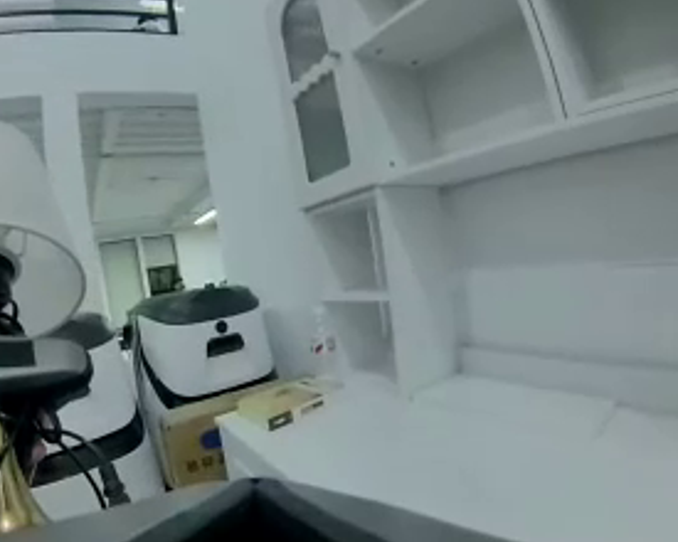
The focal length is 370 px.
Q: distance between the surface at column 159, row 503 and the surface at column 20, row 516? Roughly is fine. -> 6 inches
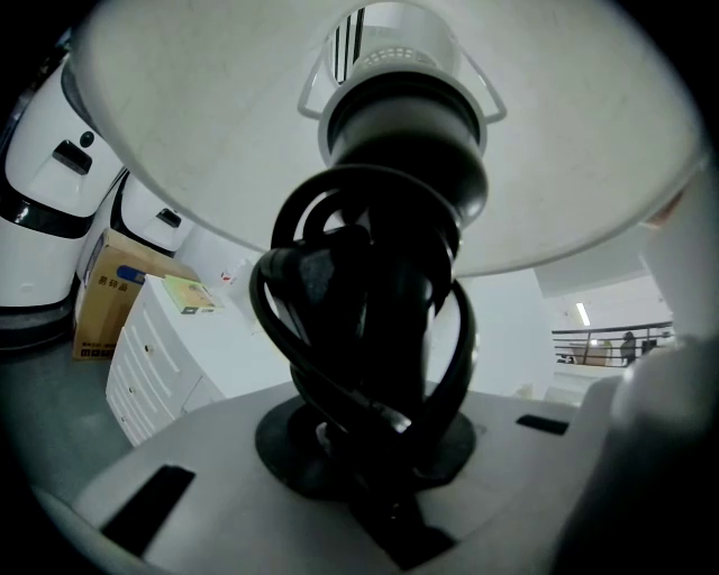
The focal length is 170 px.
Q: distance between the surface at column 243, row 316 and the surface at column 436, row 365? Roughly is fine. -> 43 inches
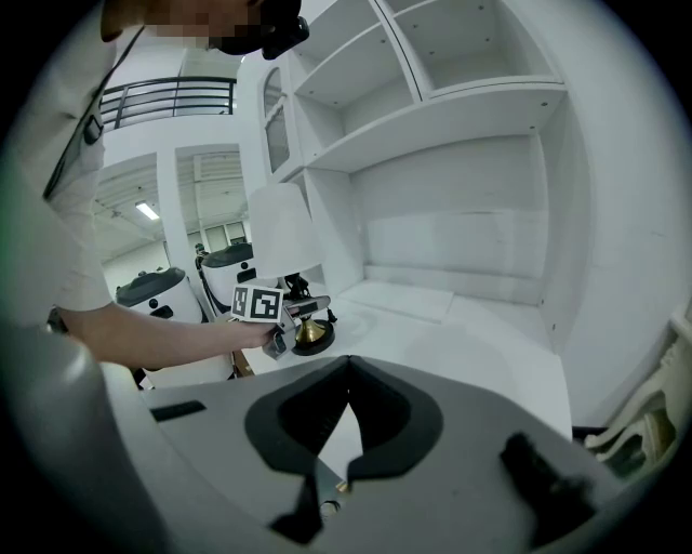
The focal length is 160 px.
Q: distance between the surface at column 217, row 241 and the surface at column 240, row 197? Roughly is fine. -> 54 inches
